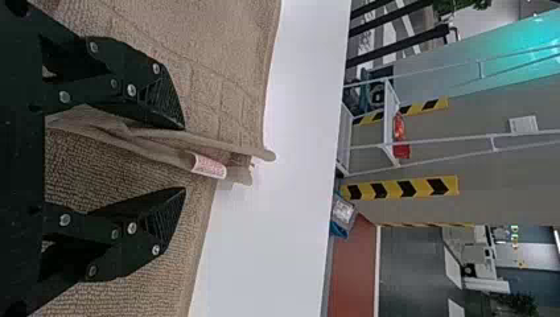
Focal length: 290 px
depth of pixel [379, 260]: 2.75 m
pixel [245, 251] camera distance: 0.26 m
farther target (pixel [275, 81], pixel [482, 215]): pixel [482, 215]
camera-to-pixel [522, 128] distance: 1.66 m
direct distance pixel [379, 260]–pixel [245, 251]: 2.83 m
